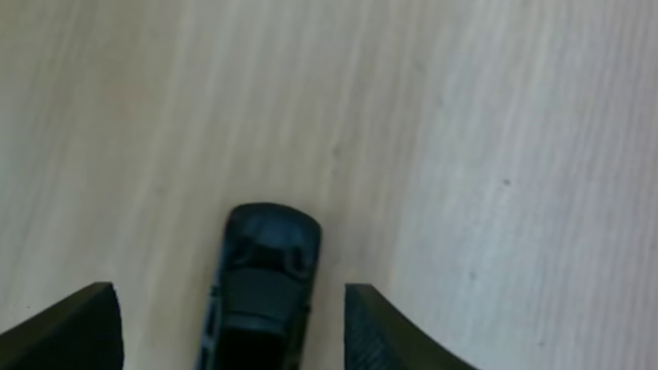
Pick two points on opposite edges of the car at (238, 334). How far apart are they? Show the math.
Real size ≈ 2.6 cm
Endpoints: (203, 327), (302, 347)
Apparent size = √((302 − 203)² + (347 − 327)²) = 101 px
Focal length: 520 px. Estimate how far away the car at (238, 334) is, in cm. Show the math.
Depth = focal length × real size ÷ apparent size = 520 × 2.6 ÷ 101 = 13.4 cm
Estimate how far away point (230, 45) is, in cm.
16.2
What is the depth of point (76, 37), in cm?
16.1
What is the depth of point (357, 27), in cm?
16.3
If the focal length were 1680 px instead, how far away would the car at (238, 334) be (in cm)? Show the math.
Depth = focal length × real size ÷ apparent size = 1680 × 2.6 ÷ 101 = 43.2 cm
